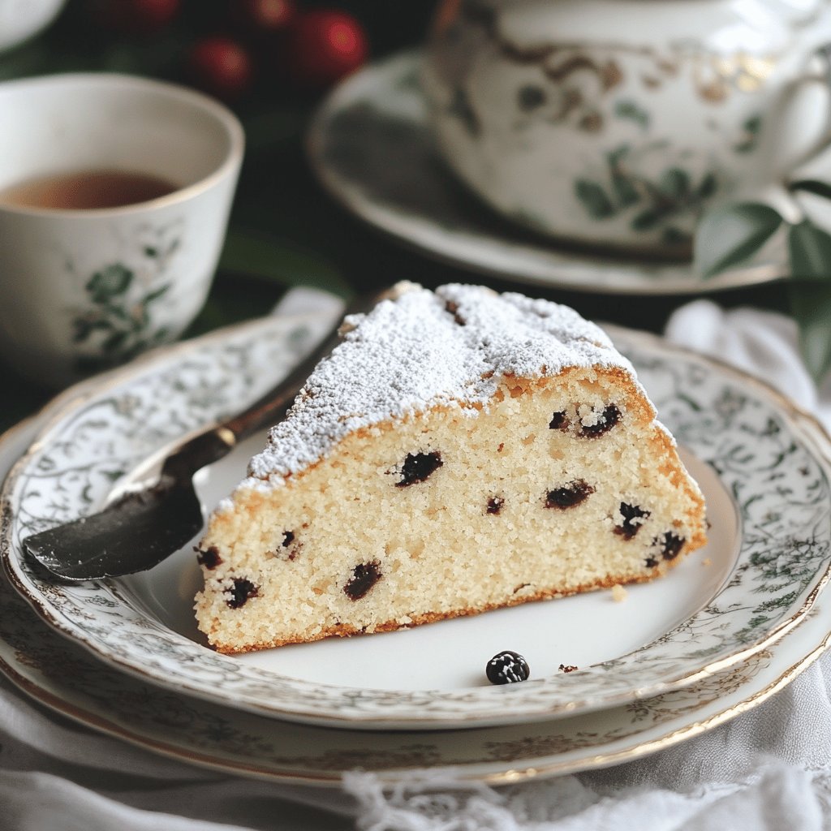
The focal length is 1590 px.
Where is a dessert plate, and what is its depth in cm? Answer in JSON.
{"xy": [447, 214], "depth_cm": 49.6}
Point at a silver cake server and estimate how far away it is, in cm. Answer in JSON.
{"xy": [168, 496], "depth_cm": 37.0}
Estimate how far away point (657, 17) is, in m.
0.44
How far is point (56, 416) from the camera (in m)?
0.39
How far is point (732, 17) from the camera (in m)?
0.44
